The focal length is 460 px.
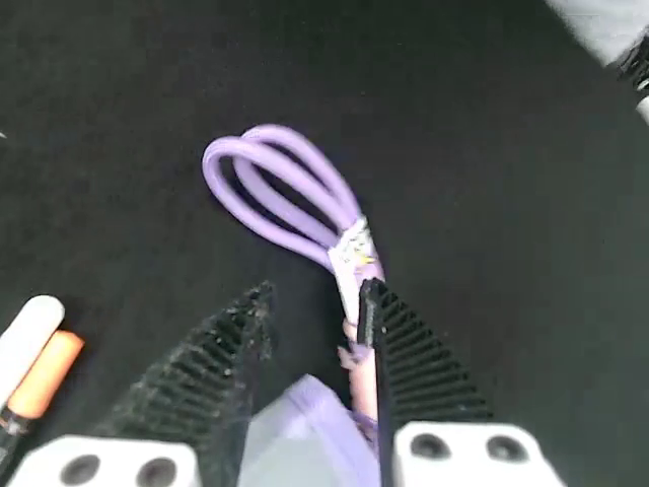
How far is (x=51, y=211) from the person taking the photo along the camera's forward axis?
0.17m

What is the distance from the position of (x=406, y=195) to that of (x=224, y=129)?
3.36 inches

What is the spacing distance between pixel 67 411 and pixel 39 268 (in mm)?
53

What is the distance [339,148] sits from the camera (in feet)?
0.67

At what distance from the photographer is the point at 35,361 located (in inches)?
6.26

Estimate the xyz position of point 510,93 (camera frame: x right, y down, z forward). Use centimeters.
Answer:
(10.0, -7.5, 23.8)

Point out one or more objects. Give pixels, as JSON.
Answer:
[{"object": "pouch", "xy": [305, 427]}]

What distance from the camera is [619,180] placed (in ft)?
0.79

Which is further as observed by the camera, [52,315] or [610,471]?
[610,471]

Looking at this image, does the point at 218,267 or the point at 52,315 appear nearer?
the point at 52,315

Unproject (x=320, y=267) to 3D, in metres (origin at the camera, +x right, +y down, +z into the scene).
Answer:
(0.001, 0.012, 0.199)

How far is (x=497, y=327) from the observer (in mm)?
211

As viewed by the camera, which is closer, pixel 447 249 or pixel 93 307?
pixel 93 307

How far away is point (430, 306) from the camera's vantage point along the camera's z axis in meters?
0.20

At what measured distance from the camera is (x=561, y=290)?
222 millimetres

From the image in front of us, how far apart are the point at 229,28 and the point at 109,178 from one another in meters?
0.08

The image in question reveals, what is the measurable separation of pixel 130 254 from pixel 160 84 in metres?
0.07

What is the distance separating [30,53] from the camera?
0.18 m
